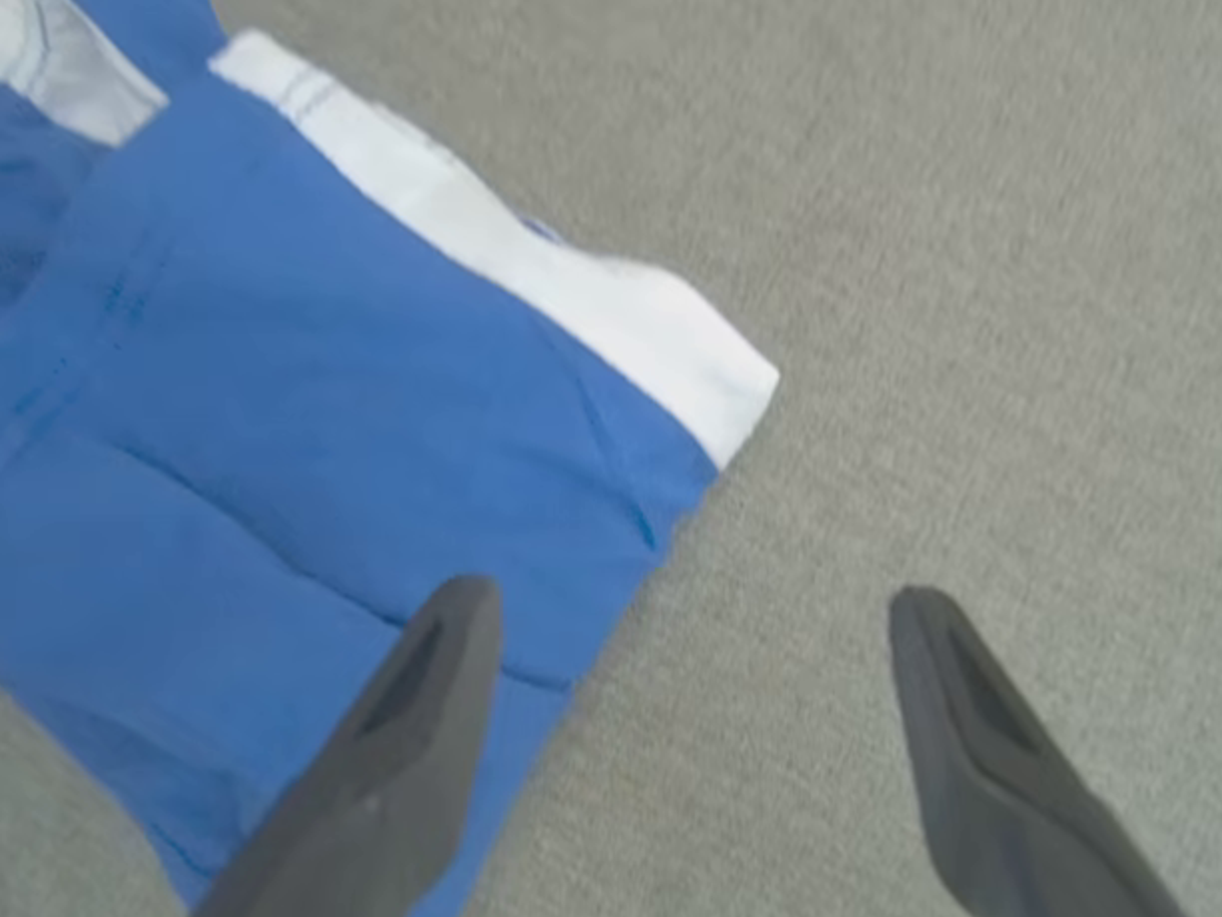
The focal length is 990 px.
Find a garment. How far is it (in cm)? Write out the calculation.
Pixel: (162, 372)
Endpoints: (22, 704), (381, 110)
Apparent size = √((381 − 22)² + (704 − 110)²) = 694 px
Physical size ≈ 12.6 cm
Depth = focal length × physical size ÷ apparent size = 990 × 12.6 ÷ 694 = 18.0 cm
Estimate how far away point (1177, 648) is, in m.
0.231
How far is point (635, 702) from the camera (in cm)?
22.0
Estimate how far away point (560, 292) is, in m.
0.188
